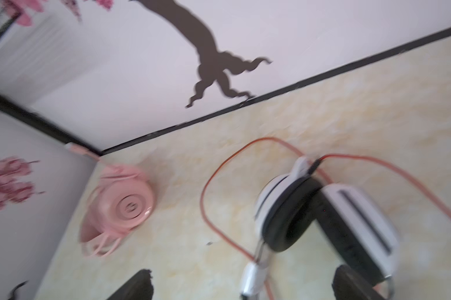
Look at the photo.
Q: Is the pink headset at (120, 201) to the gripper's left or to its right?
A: left
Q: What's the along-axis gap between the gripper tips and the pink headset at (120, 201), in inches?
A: 10.3
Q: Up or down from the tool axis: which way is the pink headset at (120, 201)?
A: down
